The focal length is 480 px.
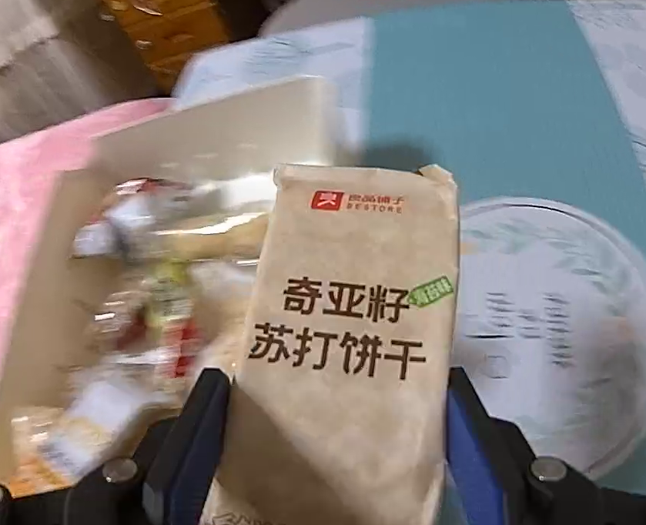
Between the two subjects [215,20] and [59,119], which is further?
[59,119]

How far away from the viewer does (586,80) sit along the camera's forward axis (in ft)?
1.17

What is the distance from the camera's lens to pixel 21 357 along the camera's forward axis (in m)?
0.29

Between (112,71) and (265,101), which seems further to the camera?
(112,71)

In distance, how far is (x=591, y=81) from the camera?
35.4cm

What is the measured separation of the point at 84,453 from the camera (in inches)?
9.11

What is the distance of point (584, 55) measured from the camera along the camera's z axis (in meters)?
0.37

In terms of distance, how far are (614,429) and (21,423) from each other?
1.234 ft

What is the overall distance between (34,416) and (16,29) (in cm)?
144.3

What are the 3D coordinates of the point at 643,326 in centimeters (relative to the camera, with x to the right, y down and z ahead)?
(20.6, 4.2, 25.2)

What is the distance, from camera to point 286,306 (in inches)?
4.79

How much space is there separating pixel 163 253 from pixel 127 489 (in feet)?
0.92

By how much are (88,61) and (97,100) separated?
0.14 metres

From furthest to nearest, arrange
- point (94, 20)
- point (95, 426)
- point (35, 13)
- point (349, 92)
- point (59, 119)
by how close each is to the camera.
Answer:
point (59, 119) → point (94, 20) → point (35, 13) → point (349, 92) → point (95, 426)

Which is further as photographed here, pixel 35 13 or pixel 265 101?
pixel 35 13

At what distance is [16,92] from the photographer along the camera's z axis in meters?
1.35

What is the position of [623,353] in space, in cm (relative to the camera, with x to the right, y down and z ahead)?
(18.7, 5.8, 24.9)

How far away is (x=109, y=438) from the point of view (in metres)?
0.24

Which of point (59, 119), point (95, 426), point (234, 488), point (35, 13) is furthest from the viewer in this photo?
point (59, 119)

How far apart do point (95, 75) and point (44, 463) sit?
1.43 metres

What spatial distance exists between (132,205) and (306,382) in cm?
27.8

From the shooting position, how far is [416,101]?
395 mm

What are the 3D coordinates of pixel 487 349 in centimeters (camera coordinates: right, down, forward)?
(10.2, 5.4, 27.9)
